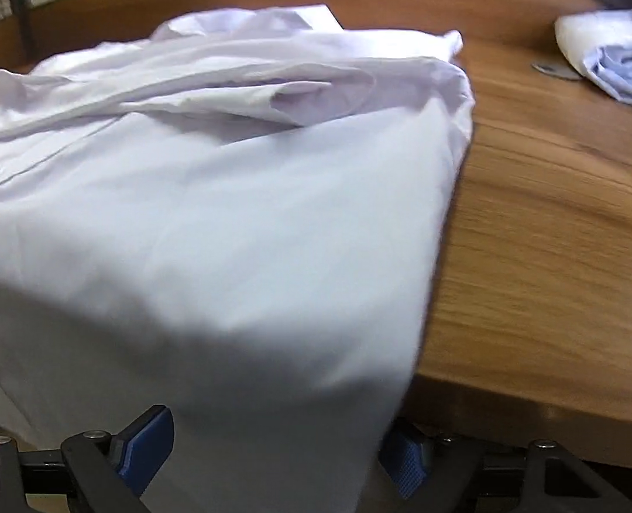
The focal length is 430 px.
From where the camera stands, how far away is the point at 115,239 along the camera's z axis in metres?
0.152

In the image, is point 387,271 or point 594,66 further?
point 594,66

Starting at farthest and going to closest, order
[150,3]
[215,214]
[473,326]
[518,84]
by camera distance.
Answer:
[150,3] > [518,84] > [215,214] > [473,326]

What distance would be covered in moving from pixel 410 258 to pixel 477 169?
8.5 centimetres

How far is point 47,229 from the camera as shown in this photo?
15.9cm

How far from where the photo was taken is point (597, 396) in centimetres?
9.9

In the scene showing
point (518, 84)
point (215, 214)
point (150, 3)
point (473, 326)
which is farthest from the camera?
point (150, 3)

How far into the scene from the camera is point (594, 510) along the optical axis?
2.06 inches

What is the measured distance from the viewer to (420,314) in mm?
122

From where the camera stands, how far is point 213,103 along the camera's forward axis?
228mm

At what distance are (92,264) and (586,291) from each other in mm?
173

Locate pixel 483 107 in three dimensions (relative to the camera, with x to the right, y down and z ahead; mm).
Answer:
(113, -102, 269)

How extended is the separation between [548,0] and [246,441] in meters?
0.621

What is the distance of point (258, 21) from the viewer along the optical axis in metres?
0.381

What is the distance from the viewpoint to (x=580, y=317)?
12.0 cm

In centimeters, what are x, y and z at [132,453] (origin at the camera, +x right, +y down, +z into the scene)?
(-3.9, 4.1, 8.1)

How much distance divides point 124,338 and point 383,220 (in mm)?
97

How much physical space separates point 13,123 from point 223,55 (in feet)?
0.620

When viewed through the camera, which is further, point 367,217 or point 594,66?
point 594,66

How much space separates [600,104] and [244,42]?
0.307 metres

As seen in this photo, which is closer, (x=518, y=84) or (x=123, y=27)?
(x=518, y=84)

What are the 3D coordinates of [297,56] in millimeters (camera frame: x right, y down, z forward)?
(-11, -153, 311)

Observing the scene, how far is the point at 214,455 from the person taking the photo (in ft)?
0.418
